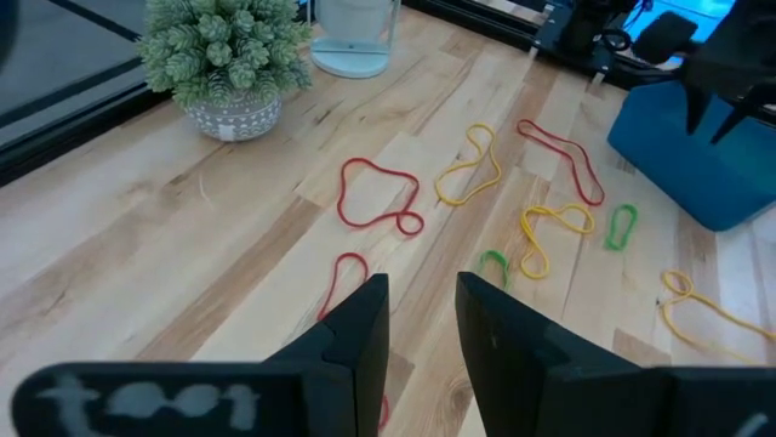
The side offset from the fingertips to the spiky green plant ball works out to 15 centimetres left.
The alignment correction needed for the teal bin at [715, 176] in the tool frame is 32 centimetres right and 4 centimetres down.
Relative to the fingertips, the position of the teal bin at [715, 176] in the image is higher.
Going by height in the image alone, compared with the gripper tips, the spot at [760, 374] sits lower.
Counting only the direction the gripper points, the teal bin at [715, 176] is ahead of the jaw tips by 30 centimetres.
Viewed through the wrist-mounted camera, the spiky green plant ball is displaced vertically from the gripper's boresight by 8 centimetres up.
